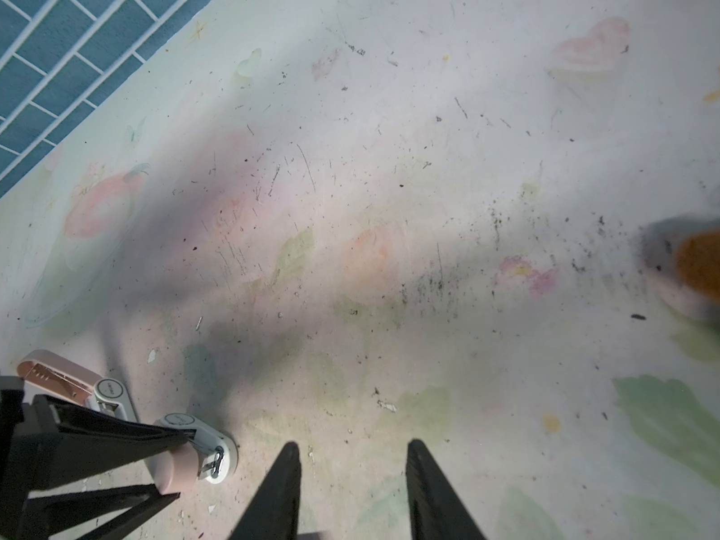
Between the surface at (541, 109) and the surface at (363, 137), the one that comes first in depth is the surface at (541, 109).
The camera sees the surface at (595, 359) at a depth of 5.8 inches.
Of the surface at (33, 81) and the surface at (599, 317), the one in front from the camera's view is the surface at (599, 317).
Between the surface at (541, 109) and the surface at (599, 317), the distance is 4.6 inches.
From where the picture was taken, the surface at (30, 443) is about 4.3 inches away.
